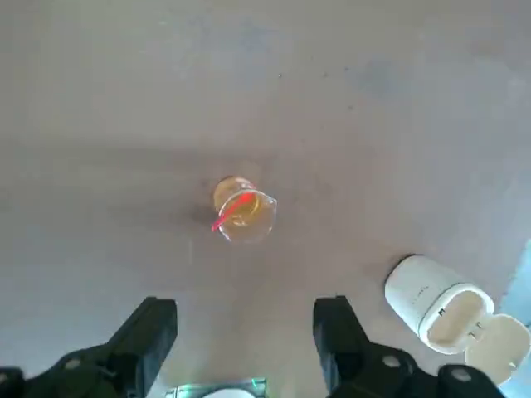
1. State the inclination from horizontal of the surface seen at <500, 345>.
55 degrees
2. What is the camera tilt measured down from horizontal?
67 degrees
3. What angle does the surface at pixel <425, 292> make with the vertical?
1 degree
